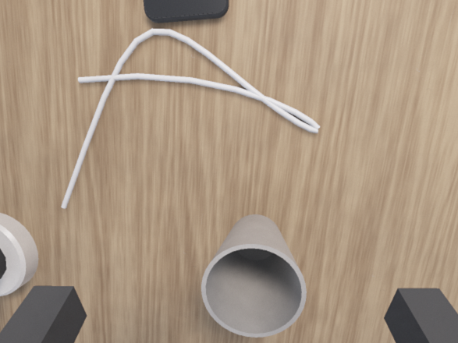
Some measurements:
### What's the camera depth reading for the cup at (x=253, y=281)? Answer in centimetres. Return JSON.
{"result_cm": 24.8}

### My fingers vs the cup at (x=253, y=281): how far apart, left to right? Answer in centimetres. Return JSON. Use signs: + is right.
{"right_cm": 1.8}

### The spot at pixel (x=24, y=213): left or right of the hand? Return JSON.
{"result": "left"}

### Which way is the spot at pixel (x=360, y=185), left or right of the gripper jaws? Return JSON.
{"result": "right"}

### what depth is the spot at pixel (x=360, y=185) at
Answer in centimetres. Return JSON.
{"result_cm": 25.4}

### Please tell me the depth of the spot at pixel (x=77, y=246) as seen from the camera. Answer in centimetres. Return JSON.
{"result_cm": 30.0}

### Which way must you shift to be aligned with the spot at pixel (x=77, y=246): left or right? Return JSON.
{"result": "left"}

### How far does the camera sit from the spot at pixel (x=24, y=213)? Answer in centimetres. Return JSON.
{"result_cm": 29.8}

